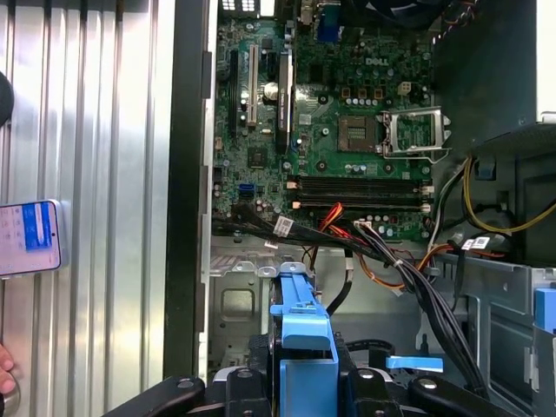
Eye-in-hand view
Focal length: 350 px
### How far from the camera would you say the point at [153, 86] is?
39.0 cm, roughly.

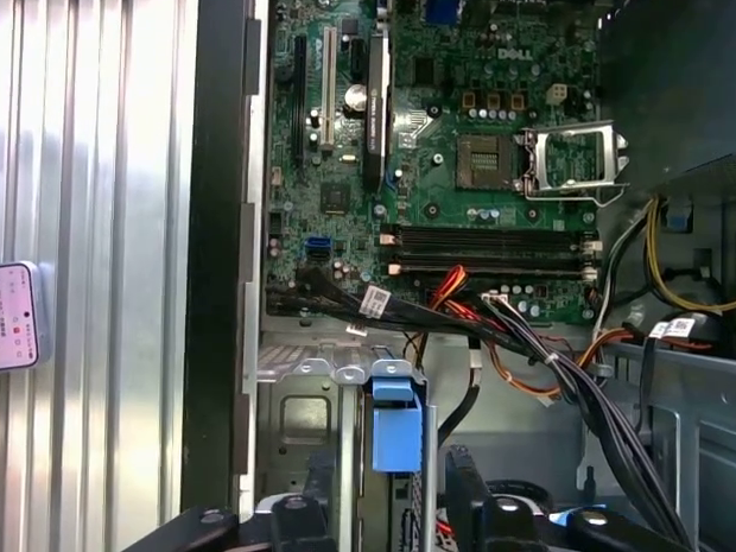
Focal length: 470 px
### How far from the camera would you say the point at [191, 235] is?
18.0 cm, roughly.

